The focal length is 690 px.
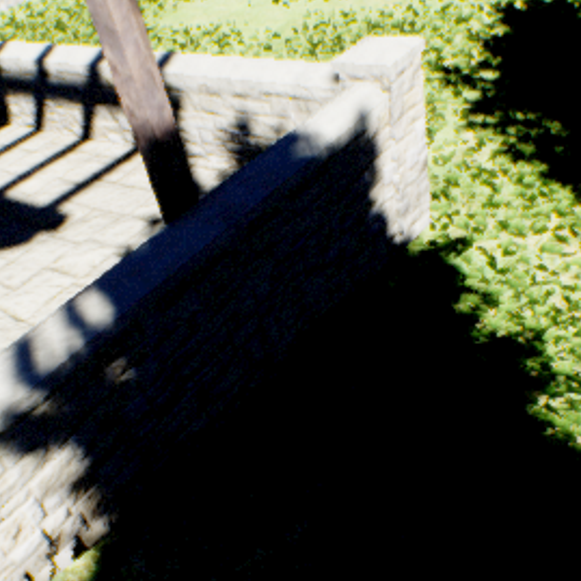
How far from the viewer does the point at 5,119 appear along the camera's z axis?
7939 millimetres

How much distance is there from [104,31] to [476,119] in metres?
4.98

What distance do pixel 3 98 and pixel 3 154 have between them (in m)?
0.80

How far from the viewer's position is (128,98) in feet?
11.5

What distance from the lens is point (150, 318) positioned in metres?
3.41

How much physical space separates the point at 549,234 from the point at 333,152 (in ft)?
8.13

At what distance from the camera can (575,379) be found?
14.5ft

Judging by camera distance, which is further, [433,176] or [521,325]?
[433,176]

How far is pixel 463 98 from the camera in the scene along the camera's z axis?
7646mm

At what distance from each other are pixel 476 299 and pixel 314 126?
1819 millimetres

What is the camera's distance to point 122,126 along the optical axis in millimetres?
6668

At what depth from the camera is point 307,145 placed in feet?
13.7

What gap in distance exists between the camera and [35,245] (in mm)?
5580

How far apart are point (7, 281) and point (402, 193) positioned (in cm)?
298

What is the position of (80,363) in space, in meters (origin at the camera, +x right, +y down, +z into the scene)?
(-0.95, 0.35, 3.12)

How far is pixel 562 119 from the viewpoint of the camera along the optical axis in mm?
7116

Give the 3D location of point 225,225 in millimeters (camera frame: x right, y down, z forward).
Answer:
(-339, -319, 3675)

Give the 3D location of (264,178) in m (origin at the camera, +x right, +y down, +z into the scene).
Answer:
(-0.14, -0.60, 3.94)

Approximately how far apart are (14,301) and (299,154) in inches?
93.0
